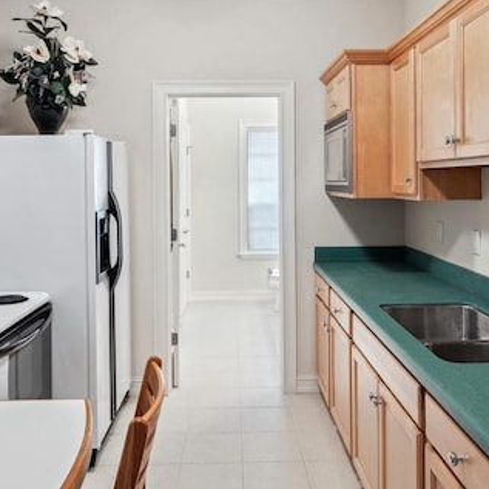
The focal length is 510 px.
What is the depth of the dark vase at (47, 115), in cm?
274.2
